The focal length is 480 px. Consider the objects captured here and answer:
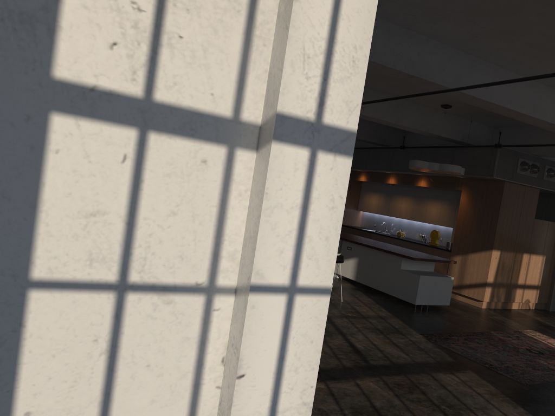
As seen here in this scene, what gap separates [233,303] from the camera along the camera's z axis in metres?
2.08

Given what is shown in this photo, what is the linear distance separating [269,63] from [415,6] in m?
3.73

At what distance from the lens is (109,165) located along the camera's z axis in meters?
1.77

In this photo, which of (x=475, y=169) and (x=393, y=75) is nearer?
(x=393, y=75)

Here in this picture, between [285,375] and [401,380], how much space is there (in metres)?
3.43

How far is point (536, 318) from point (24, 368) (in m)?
10.3

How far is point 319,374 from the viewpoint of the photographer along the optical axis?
497cm

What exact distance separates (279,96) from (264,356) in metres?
1.08

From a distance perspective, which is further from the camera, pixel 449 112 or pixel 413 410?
pixel 449 112

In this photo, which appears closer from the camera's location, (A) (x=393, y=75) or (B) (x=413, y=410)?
(B) (x=413, y=410)

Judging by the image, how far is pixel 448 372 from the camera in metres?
5.65

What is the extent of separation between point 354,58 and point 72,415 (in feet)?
5.96

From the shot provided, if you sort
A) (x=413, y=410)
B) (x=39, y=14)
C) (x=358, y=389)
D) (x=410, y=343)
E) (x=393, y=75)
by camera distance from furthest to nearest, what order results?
(x=410, y=343) > (x=393, y=75) > (x=358, y=389) > (x=413, y=410) > (x=39, y=14)

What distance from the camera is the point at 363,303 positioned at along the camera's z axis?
881cm

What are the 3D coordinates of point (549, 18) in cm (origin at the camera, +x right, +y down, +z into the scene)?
(256, -204, 489)

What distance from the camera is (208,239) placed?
199 cm

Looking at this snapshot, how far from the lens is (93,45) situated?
1690 millimetres

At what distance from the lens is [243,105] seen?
1.99 m

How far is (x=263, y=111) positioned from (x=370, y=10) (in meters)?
0.64

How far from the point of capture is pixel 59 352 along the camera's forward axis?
1761 mm

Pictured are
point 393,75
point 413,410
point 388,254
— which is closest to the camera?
point 413,410

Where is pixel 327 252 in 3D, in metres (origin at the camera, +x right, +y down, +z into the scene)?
(0.13, 0.15, 2.13)

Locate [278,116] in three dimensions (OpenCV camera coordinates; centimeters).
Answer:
(-8, -41, 193)
